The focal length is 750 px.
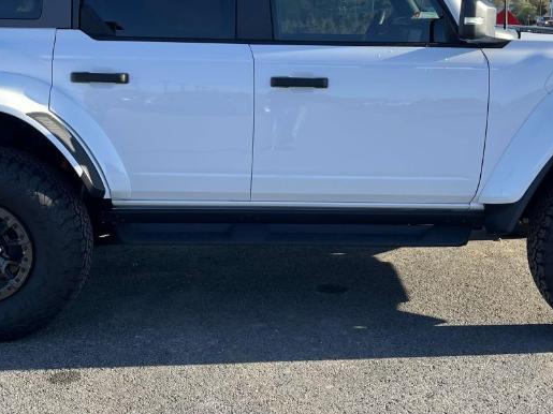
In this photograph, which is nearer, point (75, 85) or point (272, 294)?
point (75, 85)

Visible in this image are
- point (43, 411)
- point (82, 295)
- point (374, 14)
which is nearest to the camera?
point (43, 411)

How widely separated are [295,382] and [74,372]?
1014 mm

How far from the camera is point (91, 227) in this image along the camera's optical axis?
150 inches

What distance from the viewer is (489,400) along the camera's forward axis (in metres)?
3.20

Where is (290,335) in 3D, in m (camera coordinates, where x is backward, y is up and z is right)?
(-3.87, -0.66, 0.07)

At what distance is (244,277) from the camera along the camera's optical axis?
15.5 ft

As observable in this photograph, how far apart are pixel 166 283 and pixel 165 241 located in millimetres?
873

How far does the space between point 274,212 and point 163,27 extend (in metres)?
1.08

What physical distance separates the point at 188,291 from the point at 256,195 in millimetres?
981

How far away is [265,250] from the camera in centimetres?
525

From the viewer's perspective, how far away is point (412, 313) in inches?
163

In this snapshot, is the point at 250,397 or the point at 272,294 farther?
the point at 272,294

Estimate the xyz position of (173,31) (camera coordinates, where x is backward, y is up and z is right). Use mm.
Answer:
(-3668, 871, -510)

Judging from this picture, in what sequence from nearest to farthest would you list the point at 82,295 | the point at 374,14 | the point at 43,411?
the point at 43,411 < the point at 374,14 < the point at 82,295

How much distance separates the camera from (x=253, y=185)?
375cm

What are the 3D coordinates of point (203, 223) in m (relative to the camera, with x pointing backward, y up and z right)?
(-3.88, -0.08, -0.38)

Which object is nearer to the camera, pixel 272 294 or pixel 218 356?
pixel 218 356

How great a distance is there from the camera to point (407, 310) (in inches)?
165

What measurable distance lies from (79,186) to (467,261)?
262 cm

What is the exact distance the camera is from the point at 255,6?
12.0 ft

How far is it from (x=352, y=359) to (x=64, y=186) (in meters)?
1.65

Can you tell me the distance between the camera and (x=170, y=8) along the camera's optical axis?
12.1 ft
